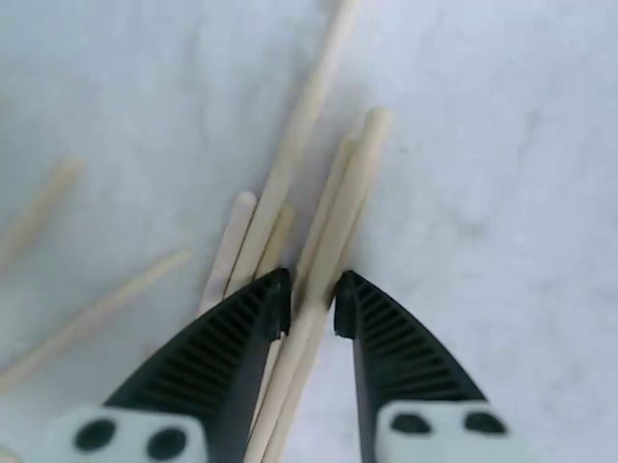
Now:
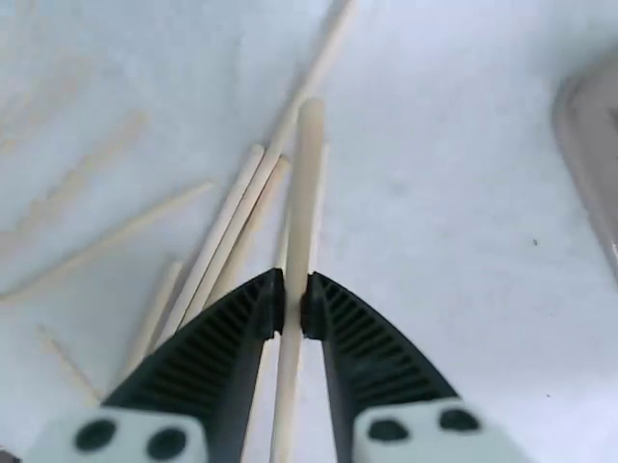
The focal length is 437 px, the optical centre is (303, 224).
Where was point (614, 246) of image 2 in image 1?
out of view
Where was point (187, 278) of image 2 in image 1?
hidden
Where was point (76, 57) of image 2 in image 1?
out of view
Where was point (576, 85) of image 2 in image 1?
out of view
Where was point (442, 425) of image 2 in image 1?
on the gripper
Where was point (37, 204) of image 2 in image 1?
out of view
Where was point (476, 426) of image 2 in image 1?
on the gripper
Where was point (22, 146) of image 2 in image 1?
out of view
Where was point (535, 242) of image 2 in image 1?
out of view
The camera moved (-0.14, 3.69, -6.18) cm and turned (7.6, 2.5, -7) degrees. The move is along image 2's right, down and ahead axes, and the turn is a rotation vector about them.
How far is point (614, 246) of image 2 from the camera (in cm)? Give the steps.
Match in image 1: out of view, so can't triangulate
Estimated depth ≈ 17.7 cm
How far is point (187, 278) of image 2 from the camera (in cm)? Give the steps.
Match in image 1: hidden, so can't triangulate
Estimated depth ≈ 19.4 cm
